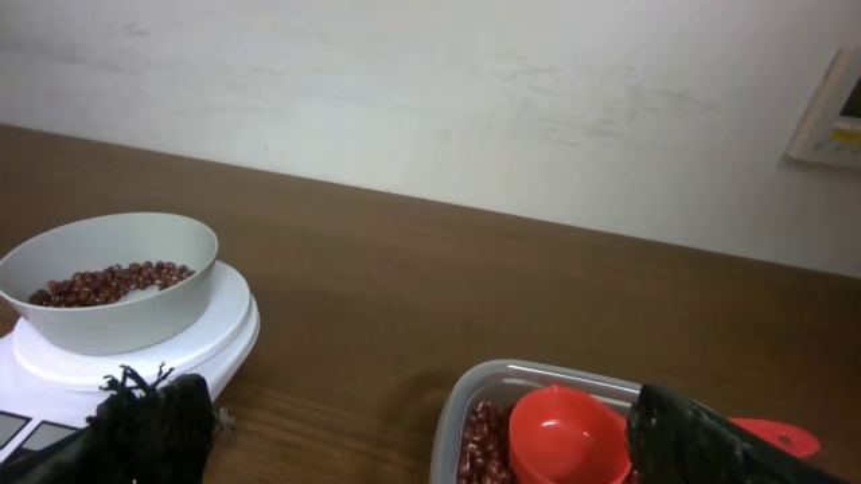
**Question:** State the lateral offset of the white bowl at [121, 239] with respect to the gripper tips. In meters, please.
**Answer:** Left 0.24 metres.

**Question:** What lateral offset do the fingertips have to make up to be aligned with the scale at [51, 378], in meters?
**Answer:** Left 0.22 metres.

**Question:** How far past the fingertips, in the pointing direction, is the scale at [51, 378], in meters?
**Answer:** Approximately 0.13 metres.

**Question:** how much further does the gripper need to advance to be level with the white bowl
In meters, please.
**Answer:** Approximately 0.23 metres.

